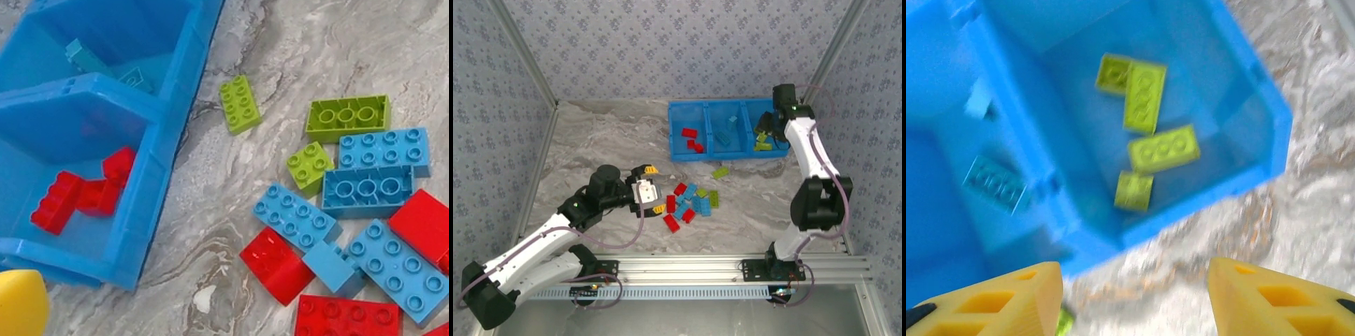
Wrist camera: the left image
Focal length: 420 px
With respect to the gripper tips, the lateral displacement of the flat red brick seen at (346,326) is 58 mm right.
The along-axis distance from the fingertips to the flat red brick seen at (346,326) works out to 113 mm.
Per the wrist feed, pointing the jaws at the flat red brick seen at (346,326) needs a move down.
